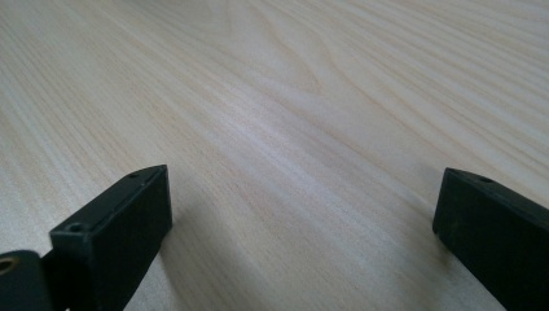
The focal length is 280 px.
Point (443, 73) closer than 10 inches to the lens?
Yes
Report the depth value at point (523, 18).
Approx. 5.8 inches
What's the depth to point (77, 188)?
Approx. 4.1 inches
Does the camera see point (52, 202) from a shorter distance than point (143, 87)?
Yes
